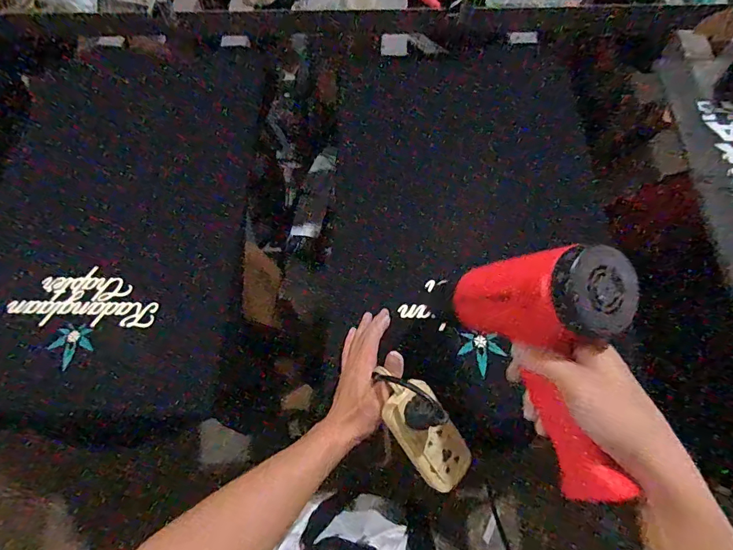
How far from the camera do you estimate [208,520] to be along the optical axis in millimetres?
401

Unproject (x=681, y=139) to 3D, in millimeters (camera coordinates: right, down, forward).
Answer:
(530, -228, 716)

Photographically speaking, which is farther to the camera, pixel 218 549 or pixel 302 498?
pixel 302 498

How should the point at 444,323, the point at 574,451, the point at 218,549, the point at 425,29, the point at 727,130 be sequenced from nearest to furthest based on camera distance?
the point at 574,451 → the point at 218,549 → the point at 444,323 → the point at 727,130 → the point at 425,29

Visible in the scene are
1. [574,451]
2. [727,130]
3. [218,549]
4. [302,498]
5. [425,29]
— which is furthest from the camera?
[425,29]

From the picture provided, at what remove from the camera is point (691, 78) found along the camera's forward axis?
0.721 meters

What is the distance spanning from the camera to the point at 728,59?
27.25 inches

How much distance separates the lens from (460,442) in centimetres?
46.5

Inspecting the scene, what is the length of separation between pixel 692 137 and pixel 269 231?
28.02 inches

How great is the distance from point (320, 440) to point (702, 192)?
69.7 centimetres

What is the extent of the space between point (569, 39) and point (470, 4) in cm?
20.2

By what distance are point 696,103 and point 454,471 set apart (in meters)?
0.732

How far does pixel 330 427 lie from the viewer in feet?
1.533

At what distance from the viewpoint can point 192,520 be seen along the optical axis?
395 millimetres

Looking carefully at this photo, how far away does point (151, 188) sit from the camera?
0.374 m

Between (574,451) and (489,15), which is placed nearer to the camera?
(574,451)

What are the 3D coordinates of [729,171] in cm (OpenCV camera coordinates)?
(56.6, -16.1, 66.3)

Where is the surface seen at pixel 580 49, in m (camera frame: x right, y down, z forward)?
(0.402, -0.424, 0.798)

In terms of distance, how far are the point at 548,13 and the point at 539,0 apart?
1.33 inches

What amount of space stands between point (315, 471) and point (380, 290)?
0.240m

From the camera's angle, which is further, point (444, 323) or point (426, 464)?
point (444, 323)

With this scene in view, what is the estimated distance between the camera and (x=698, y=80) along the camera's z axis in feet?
2.343

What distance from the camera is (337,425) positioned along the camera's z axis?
464 mm
